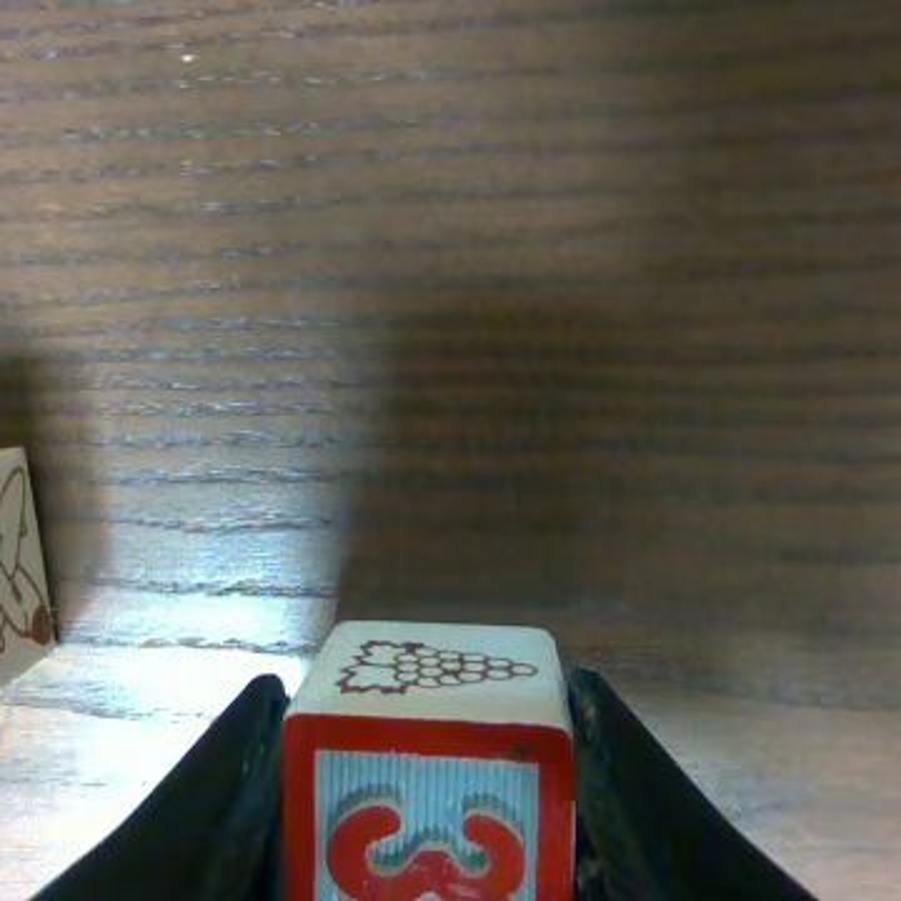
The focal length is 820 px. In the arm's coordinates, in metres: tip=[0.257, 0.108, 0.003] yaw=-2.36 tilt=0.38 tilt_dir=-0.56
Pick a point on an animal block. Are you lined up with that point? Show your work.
Animal block: pixel (429, 792)
Where the gripper would land: (411, 744)
Offset right in the picture ~ 0.004 m
Offset up in the picture ~ 0.005 m, ignoring height (the point only appears below the landing spot because of the viewpoint)
Picture right, in the arm's axes = (cos(yaw), sin(yaw)) = (cos(-2.36), sin(-2.36)) = (-0.710, -0.704)
Picture up, in the arm's axes = (-sin(yaw), cos(yaw)) = (0.704, -0.710)
Move = offset right * picture right + offset up * picture up = 0.004 * (-0.710, -0.704) + 0.005 * (0.704, -0.710) = (0.001, -0.006) m
Goal = tip + move = (0.257, 0.108) + (0.001, -0.006) = (0.258, 0.102) m
Distance to move = sqrt(0.001**2 + (-0.006)**2) = 0.006 m
Lined up (within 0.02 m)? 0.006 < 0.02, so yes
